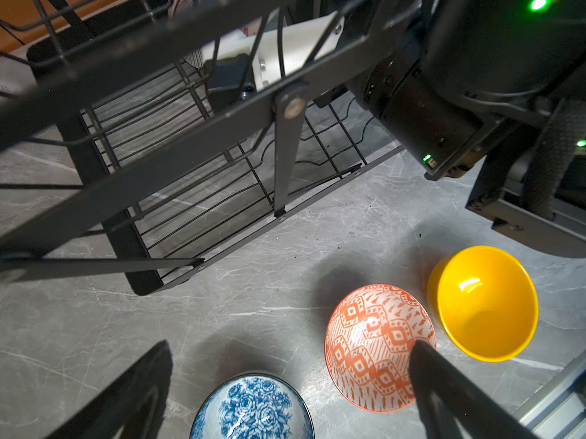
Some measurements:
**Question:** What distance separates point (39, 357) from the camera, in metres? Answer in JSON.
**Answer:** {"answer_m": 0.284}

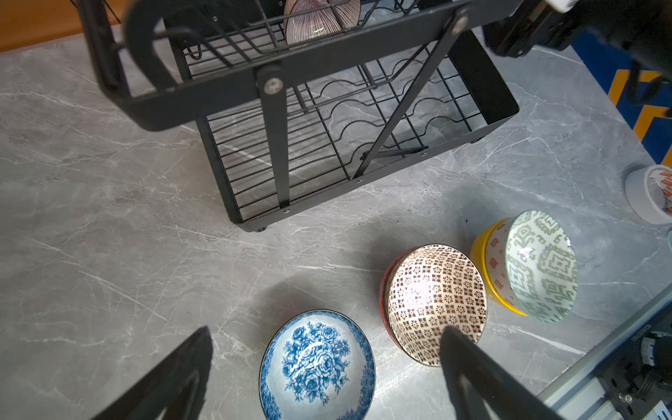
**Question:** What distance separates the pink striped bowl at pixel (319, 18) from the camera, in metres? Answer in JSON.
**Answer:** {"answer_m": 0.361}

